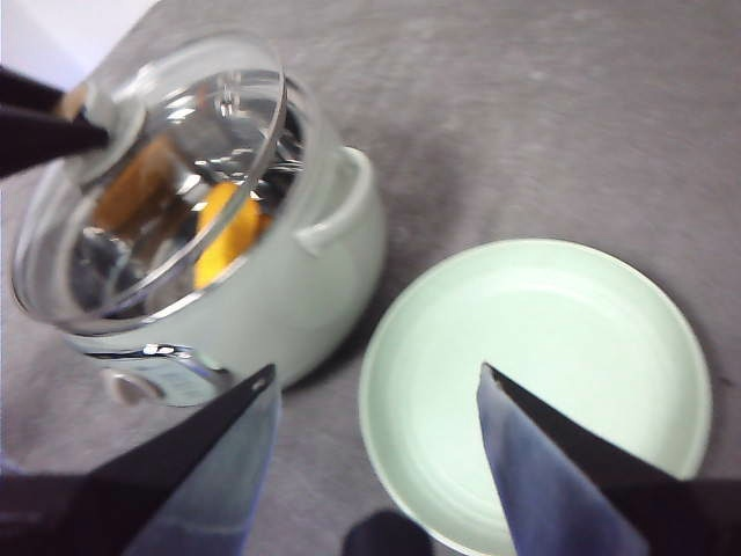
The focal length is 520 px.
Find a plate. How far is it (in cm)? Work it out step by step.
Position in the image: (545, 371)
Opposite edges: (369, 456), (684, 317)
Size in pixels = √((684 - 369)² + (456 - 317)²) = 344 px
True size ≈ 19.8 cm
Distance from the camera = focal length · true size / size in pixels = 520 · 19.8 / 344 = 29.9 cm
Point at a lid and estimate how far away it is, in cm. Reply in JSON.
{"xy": [151, 174], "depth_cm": 42.0}
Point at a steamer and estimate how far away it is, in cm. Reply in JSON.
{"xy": [324, 289], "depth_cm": 34.2}
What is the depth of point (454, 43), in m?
0.562
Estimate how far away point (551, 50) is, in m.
0.493
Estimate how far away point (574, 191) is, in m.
0.396
